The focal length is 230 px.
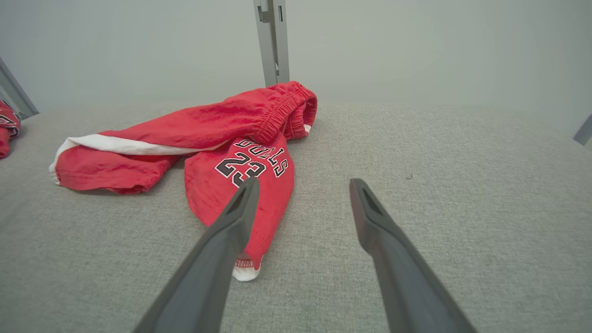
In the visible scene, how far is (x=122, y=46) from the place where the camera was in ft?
2.22

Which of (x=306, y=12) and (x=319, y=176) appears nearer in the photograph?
(x=319, y=176)

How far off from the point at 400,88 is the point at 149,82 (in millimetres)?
782

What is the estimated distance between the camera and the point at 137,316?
14.9 cm

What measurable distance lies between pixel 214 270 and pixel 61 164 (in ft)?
0.96

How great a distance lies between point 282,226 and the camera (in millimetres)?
195

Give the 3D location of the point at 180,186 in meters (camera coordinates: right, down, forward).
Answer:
(-0.119, 0.022, 0.237)

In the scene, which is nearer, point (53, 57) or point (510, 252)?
point (510, 252)

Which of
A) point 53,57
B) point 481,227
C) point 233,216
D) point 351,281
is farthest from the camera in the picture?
point 53,57

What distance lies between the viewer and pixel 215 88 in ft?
2.39

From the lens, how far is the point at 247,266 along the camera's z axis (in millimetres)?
166

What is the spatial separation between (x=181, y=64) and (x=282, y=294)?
748 mm

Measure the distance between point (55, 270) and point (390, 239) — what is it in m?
0.26

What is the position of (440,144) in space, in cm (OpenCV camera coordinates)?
(18.0, -2.4, 28.0)

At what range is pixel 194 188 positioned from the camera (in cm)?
20.0

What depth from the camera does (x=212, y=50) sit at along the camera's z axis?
0.66 meters

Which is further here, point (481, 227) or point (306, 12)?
point (306, 12)

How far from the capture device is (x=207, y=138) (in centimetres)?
22.5

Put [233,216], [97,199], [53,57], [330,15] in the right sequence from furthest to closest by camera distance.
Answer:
[53,57] > [330,15] > [97,199] > [233,216]

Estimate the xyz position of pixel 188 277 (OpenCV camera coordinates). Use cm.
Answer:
(-2.9, 3.1, 6.1)

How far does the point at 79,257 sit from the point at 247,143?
17.0 centimetres

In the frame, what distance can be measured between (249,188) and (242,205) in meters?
0.01

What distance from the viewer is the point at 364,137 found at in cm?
29.7
